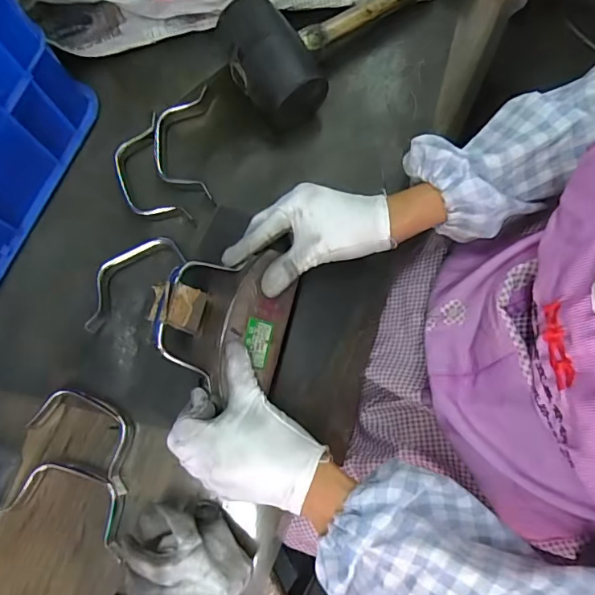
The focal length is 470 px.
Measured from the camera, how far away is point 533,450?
37.2 cm

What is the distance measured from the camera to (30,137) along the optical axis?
43.2cm

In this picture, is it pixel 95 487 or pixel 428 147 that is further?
pixel 95 487

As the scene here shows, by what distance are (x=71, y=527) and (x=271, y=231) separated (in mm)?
317

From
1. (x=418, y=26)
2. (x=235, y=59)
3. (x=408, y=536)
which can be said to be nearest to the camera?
(x=408, y=536)

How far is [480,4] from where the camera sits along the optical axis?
0.520 m

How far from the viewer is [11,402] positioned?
448 millimetres

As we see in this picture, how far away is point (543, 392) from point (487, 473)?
0.406 feet

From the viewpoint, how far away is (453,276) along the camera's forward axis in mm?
440

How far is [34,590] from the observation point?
408 millimetres

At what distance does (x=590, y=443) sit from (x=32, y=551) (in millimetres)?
450

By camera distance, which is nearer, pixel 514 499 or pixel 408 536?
pixel 408 536

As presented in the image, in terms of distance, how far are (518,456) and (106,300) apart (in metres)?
0.387

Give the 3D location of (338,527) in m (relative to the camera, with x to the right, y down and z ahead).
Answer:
(0.027, 0.153, 0.315)

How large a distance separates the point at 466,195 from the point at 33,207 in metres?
0.408

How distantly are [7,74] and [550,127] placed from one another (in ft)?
1.412

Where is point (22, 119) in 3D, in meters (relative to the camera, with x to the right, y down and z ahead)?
(-0.242, -0.156, 0.416)

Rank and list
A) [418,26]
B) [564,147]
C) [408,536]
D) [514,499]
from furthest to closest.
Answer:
1. [418,26]
2. [514,499]
3. [564,147]
4. [408,536]

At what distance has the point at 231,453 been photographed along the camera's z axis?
33.3 cm

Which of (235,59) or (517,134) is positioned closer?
(517,134)

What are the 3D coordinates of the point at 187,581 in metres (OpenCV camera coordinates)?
(-0.082, 0.213, 0.354)

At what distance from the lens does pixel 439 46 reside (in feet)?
1.702

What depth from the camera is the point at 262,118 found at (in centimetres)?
48.1
